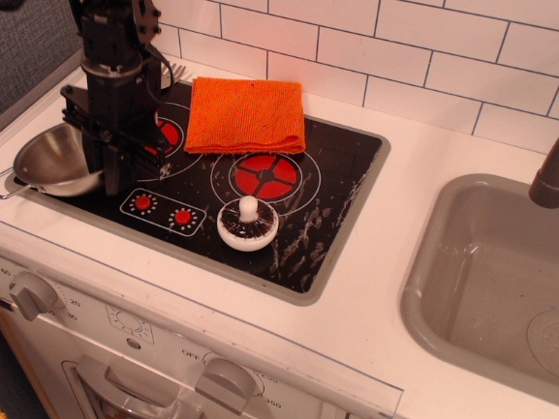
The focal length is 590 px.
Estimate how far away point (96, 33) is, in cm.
36.9
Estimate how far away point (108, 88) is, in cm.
38.9
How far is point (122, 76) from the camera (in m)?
0.38
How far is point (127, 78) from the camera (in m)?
0.39
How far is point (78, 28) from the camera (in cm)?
38.0
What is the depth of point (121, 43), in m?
0.37
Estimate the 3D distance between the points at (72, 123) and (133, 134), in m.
0.07
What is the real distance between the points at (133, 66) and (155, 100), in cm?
4.4
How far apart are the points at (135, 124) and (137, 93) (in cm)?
2.2
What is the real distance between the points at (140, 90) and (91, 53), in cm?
4.3
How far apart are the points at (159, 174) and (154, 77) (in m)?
0.07
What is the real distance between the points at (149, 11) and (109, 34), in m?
0.03
